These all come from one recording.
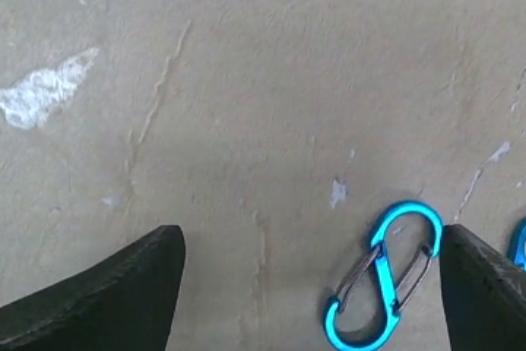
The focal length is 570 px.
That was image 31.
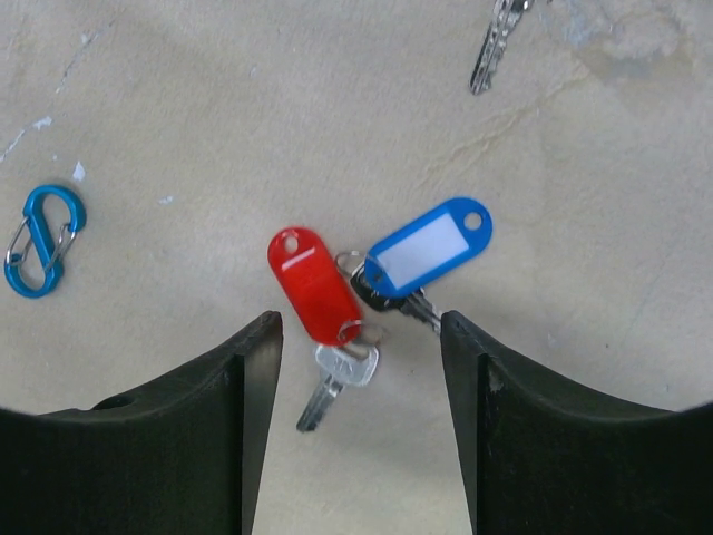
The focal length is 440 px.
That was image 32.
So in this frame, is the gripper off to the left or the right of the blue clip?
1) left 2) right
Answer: 2
